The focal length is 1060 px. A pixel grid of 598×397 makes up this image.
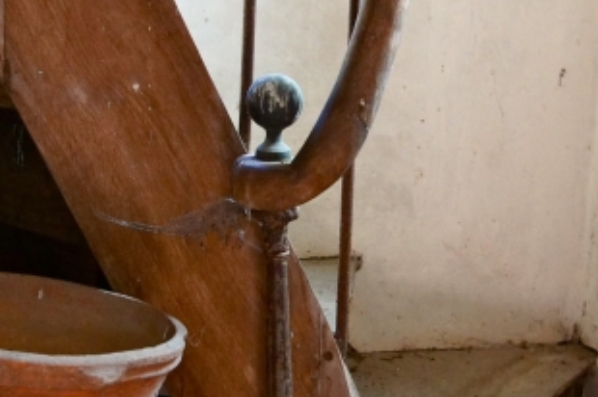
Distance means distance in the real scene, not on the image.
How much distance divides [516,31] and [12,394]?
1.79 m

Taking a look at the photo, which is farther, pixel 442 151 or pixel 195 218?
pixel 442 151

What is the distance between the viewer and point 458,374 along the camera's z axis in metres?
2.58

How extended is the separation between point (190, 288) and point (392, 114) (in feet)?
3.89

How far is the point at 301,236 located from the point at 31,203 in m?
0.84

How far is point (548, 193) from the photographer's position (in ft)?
9.07

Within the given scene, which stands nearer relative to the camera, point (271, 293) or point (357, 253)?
point (271, 293)

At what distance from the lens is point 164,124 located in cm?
152

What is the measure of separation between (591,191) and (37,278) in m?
1.65

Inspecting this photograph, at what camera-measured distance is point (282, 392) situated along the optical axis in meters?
1.58

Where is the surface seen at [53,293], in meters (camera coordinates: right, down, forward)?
(-0.36, 0.14, 1.58)

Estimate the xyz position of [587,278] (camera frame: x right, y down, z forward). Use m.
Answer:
(0.77, 0.21, 2.77)

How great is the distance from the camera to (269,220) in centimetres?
154

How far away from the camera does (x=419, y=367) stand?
262 centimetres

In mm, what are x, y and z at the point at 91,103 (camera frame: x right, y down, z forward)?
(-285, -132, 1496)

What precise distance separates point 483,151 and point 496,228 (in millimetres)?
209

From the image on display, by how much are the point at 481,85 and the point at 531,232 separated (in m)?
0.42

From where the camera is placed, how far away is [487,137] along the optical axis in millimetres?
2699

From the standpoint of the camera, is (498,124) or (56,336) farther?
(498,124)

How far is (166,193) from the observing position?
153 cm

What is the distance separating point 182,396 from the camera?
1.62 m
